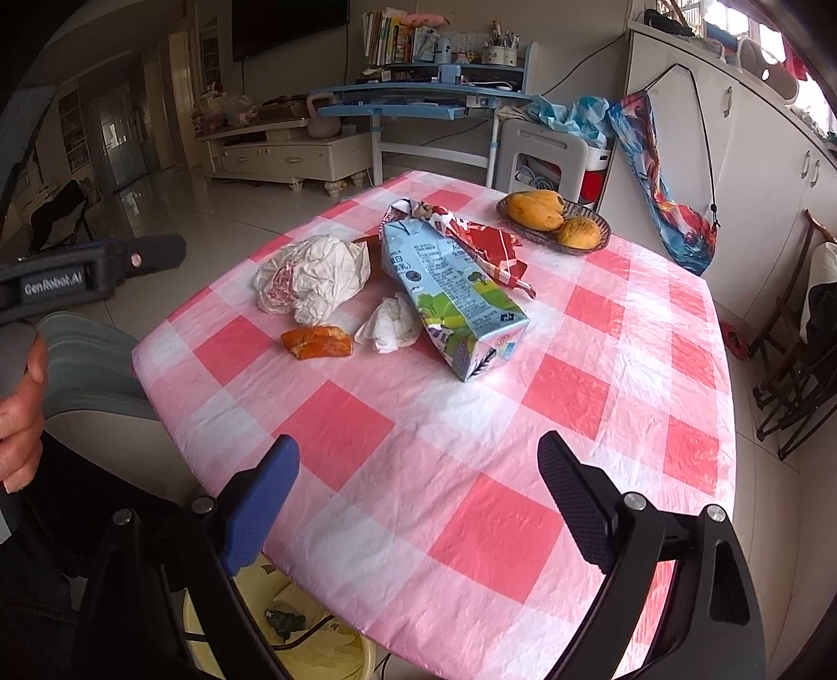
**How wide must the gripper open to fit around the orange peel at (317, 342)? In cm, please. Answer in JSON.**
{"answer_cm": 2.3}

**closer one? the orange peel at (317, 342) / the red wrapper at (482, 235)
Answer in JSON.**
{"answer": "orange peel"}

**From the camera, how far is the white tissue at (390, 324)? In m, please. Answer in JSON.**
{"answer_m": 0.218}

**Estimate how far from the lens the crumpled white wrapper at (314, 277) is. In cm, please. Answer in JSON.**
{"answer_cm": 22.3}

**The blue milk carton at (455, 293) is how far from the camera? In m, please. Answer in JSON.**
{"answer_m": 0.214}

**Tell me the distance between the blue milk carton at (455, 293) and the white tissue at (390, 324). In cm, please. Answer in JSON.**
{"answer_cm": 4.9}

